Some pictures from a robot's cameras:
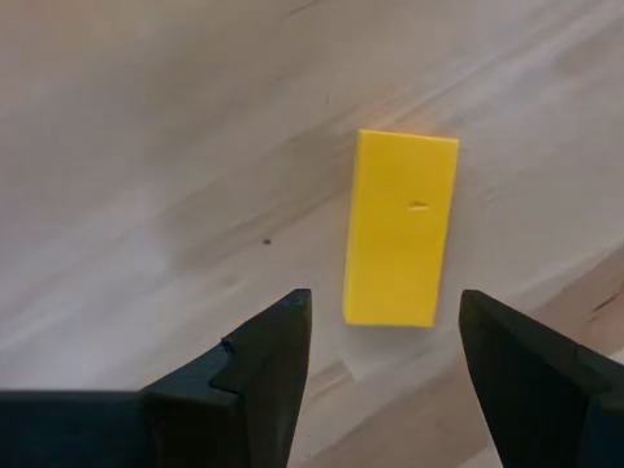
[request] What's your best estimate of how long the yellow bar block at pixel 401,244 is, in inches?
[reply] 2.4
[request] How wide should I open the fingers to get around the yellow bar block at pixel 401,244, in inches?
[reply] 1.2
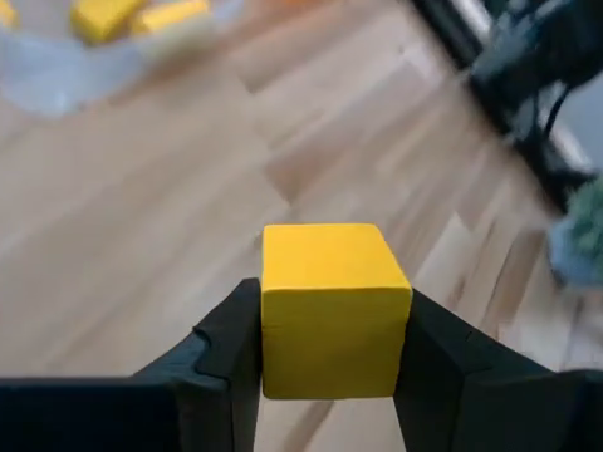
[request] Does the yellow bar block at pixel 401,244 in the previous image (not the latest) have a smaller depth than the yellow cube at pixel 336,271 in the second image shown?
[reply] no
